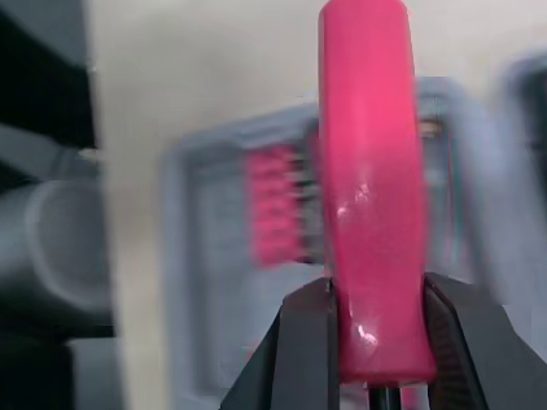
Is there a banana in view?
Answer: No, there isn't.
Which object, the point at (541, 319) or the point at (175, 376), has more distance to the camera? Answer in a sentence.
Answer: In this photo, of the point at (541, 319) and the point at (175, 376), the more distant one is the point at (175, 376).
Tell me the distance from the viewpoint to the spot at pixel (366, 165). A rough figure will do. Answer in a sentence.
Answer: From the lens, the spot at pixel (366, 165) is about 10 cm away.
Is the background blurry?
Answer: Yes, everything behind the gripper is out of focus.
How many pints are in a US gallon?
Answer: 8 pints
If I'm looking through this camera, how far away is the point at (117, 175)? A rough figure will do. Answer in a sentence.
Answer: Measured from the camera, the point at (117, 175) is 23 cm away.
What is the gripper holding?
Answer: A glossy pink handle-like object
